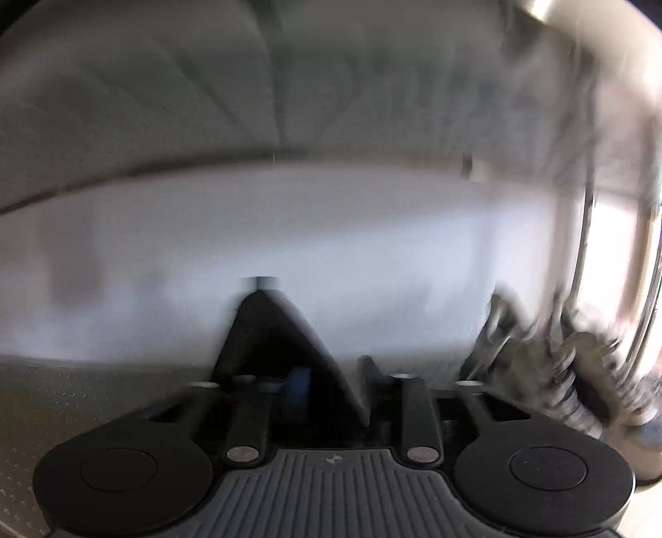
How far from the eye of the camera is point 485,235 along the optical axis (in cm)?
35.4

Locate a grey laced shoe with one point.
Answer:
(566,363)

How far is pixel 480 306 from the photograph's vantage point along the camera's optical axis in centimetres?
38.5

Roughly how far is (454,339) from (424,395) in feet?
1.128

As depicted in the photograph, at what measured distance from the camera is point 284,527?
3.6 centimetres

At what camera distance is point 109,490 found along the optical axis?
0.114 ft

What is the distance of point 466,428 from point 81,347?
0.493 metres

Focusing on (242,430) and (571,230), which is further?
(571,230)

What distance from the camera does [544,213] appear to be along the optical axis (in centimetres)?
35.4

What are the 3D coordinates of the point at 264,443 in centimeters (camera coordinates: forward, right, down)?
(5.8, -1.5, 3.4)

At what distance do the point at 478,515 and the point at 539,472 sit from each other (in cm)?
1.7

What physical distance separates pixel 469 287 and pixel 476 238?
0.065 meters

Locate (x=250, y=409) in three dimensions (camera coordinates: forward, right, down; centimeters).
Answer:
(7.1, -2.1, 3.1)

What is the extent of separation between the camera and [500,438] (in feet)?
0.180

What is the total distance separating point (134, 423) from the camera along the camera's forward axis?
0.057m

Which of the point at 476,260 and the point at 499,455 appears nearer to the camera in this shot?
the point at 499,455

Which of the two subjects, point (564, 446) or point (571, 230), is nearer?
point (564, 446)

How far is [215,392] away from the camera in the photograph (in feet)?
0.266
